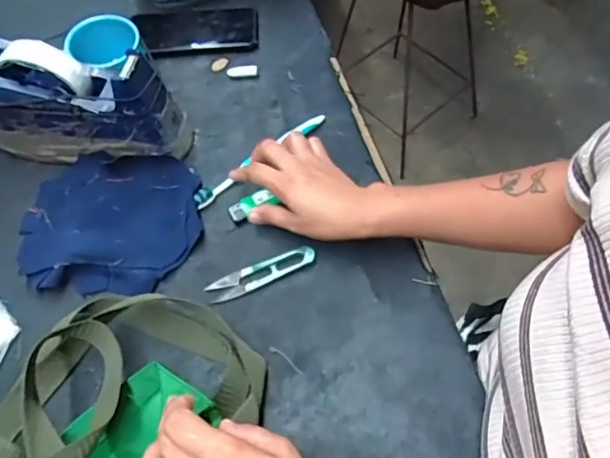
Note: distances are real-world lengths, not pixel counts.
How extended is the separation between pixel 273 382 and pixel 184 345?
3.37 inches

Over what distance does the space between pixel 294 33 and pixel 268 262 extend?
325mm

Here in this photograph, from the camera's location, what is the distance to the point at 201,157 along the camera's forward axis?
58.4cm

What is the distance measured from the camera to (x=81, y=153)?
0.574 metres

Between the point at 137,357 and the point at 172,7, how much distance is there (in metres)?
0.453

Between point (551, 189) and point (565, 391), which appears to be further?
point (551, 189)

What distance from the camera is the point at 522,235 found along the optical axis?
0.423 meters

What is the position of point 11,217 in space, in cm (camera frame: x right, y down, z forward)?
(-29.6, -1.4, 57.5)

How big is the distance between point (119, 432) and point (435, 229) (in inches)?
11.67

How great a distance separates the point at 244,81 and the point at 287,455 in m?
0.432

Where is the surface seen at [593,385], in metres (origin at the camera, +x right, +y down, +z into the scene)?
(0.126, 0.068, 0.221)

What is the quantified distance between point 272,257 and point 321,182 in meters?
0.089

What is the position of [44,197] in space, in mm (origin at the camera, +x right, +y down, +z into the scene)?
(-265, -35, 570)

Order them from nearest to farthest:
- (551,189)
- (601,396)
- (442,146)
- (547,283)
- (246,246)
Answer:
(601,396) → (547,283) → (551,189) → (246,246) → (442,146)

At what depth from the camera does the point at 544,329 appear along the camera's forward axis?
25.8 cm

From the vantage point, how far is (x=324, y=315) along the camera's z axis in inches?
18.92

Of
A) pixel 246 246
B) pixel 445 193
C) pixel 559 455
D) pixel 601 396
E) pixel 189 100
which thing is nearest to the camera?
pixel 601 396

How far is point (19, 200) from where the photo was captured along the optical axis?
58.2 cm

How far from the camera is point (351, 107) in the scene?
0.605 m

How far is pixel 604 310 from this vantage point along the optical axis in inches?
8.86

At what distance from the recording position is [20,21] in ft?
2.479

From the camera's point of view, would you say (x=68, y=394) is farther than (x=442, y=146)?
No

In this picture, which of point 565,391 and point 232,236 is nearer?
point 565,391
